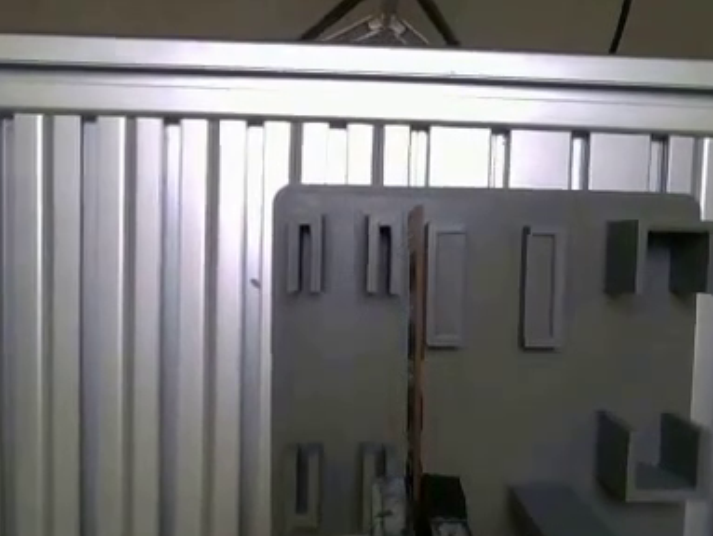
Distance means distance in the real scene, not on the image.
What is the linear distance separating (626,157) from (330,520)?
9.05 inches

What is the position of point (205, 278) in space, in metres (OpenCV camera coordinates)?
(-0.073, 0.005, 0.359)

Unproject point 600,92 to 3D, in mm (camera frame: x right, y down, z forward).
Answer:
(119, -86, 363)

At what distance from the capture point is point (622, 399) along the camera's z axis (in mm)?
359

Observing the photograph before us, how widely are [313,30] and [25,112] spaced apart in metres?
0.626

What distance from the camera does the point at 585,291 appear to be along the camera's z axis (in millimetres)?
356

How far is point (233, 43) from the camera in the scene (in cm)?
35.5

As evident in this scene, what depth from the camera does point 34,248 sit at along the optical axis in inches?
14.02

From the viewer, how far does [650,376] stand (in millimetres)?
359

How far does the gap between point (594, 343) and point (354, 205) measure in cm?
13.5

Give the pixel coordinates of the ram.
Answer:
(414, 350)

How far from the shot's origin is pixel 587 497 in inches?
14.14

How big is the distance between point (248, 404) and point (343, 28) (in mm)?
719

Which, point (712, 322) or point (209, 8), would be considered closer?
point (712, 322)

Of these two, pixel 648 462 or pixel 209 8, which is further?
pixel 209 8

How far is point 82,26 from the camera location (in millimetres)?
1095

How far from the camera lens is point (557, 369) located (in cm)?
35.7
